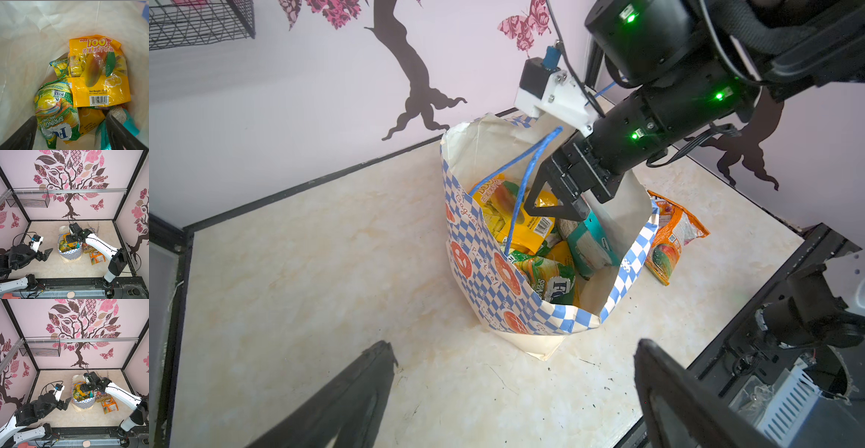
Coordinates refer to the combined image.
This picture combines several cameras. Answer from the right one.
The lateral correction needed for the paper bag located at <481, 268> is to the left.
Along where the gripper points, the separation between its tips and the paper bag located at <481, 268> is 0.177 metres.
